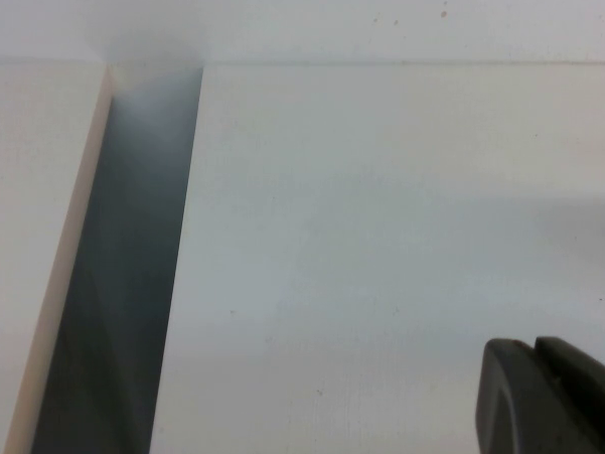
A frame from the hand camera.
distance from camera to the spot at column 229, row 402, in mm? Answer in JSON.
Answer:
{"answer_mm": 298}
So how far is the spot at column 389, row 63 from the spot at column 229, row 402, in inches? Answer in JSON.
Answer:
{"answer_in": 15.7}
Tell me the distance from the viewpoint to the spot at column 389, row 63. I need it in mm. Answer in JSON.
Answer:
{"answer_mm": 589}
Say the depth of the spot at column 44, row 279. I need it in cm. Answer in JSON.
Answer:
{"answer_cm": 36.0}
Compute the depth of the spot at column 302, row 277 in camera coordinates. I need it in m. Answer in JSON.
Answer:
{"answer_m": 0.363}
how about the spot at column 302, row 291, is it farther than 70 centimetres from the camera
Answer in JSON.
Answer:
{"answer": false}
